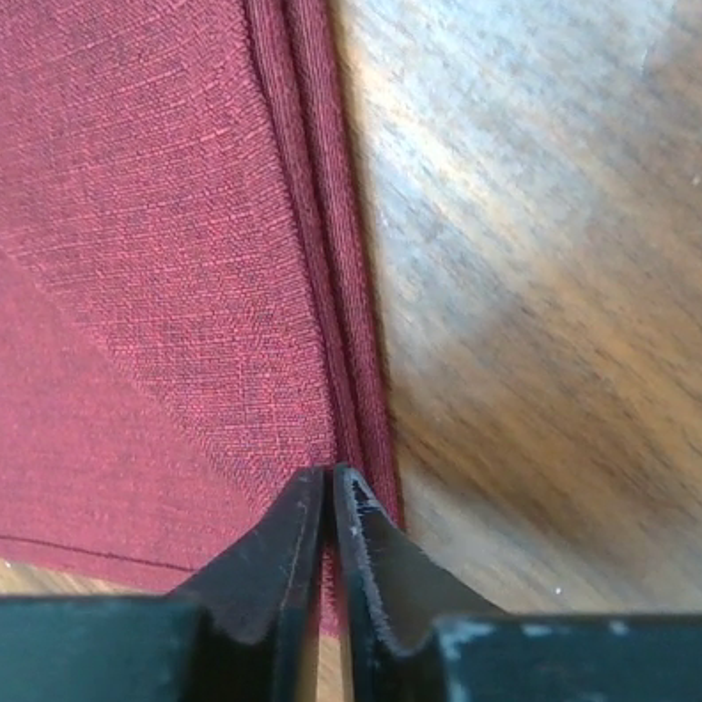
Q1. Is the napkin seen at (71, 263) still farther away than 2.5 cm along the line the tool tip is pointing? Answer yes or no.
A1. Yes

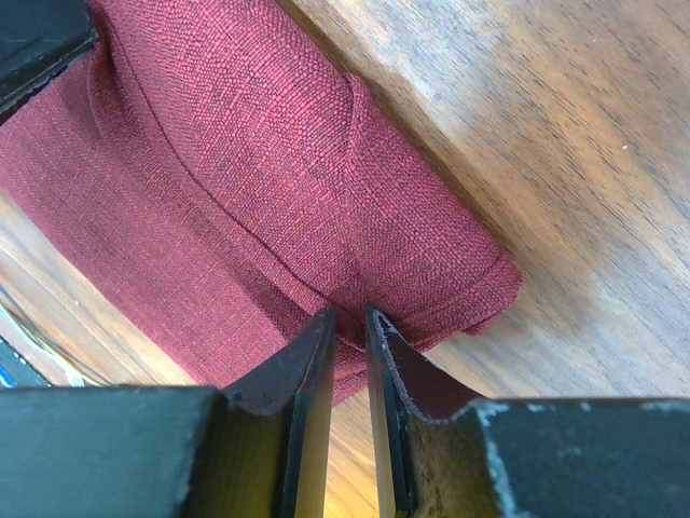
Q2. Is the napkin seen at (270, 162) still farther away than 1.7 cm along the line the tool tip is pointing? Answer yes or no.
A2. Yes

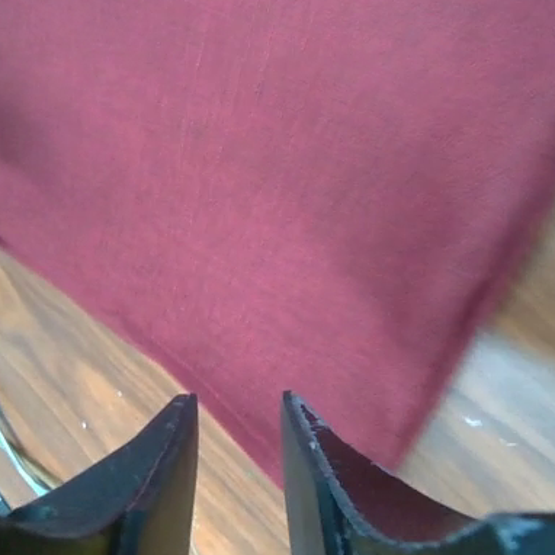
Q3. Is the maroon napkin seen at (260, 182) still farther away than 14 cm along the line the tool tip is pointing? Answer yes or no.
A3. No

